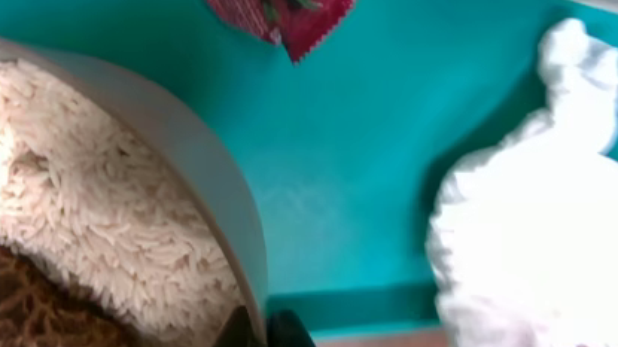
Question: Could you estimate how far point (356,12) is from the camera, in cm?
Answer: 17 cm

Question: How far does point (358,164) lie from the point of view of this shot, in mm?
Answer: 196 mm

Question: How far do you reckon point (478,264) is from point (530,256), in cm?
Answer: 2 cm

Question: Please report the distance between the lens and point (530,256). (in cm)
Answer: 18 cm

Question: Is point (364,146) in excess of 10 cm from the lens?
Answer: yes

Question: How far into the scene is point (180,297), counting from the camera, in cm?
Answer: 12 cm

